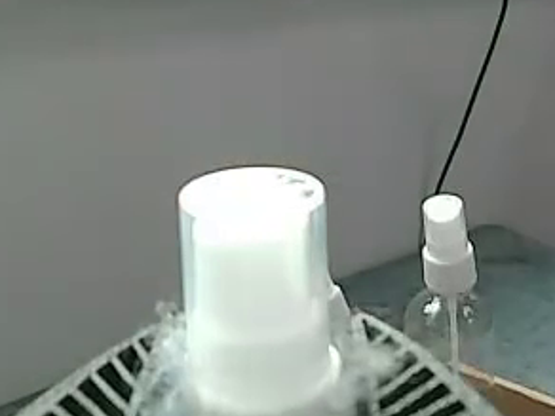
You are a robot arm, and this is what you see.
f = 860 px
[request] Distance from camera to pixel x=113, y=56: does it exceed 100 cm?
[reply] No.
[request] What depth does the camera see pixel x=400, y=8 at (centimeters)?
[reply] 68.4 cm.
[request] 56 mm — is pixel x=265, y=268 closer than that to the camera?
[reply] No.
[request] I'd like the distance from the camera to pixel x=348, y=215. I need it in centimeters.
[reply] 69.5 cm.
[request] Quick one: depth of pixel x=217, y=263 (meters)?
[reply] 0.108 m.
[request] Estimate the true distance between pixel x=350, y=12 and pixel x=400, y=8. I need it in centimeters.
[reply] 5.4 cm.
